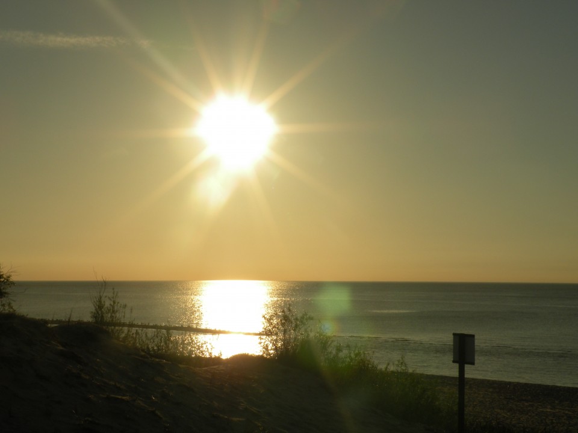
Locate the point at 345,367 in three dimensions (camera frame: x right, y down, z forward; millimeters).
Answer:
(1334, 3588, 12609)

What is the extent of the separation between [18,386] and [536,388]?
2480 cm

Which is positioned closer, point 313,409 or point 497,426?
point 313,409

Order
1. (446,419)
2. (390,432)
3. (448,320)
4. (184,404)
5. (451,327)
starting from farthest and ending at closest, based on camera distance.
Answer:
(448,320), (451,327), (446,419), (390,432), (184,404)

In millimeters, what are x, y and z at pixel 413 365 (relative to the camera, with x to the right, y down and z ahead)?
(7968, 9542, 33938)

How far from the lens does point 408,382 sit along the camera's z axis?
12.5 meters

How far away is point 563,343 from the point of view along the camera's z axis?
2004 inches

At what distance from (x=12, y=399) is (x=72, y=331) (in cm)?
278

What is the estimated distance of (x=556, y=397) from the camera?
23.3m

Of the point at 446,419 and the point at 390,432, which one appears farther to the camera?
the point at 446,419

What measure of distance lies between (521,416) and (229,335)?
96.6 ft

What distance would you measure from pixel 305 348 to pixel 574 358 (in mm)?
35851

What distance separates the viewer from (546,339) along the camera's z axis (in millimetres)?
54250

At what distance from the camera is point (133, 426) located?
6.38 metres

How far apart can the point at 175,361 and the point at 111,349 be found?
2042 millimetres

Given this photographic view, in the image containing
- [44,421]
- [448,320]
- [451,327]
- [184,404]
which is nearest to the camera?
[44,421]

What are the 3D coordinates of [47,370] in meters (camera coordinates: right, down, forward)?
(-3.09, 1.98, 6.83)

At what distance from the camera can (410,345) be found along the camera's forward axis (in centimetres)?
4512

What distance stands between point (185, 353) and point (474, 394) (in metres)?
15.7

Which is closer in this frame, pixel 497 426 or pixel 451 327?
pixel 497 426

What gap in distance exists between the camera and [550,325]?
72.8 metres

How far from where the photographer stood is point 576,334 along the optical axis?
61125mm

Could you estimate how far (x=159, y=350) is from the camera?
11070 mm
